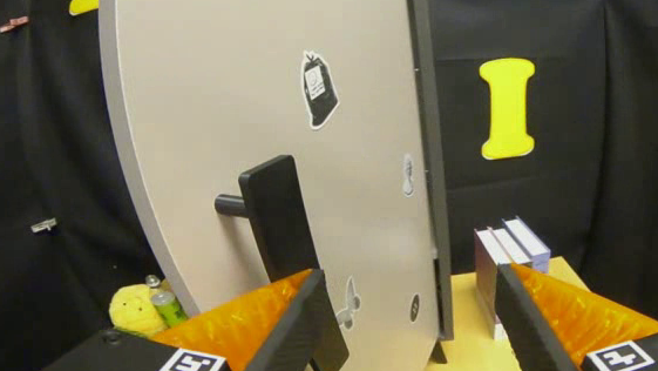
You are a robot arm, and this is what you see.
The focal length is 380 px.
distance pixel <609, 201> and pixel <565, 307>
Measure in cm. 110.2 cm.
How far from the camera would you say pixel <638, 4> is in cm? 63.5 cm.
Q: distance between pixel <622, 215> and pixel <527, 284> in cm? 109.9 cm.
